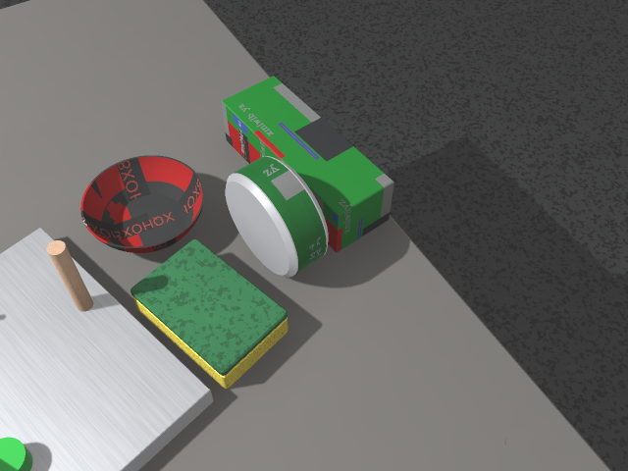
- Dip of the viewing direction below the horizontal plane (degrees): 53 deg
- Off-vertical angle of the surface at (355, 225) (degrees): 0 deg
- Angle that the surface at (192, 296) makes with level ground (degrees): 0 deg
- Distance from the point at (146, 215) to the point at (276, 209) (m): 0.14 m
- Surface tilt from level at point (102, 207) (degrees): 55 deg
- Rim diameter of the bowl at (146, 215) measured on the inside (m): 0.09 m
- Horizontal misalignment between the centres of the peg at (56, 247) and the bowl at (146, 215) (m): 0.09 m
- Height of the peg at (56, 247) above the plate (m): 0.07 m
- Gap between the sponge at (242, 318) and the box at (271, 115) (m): 0.07 m
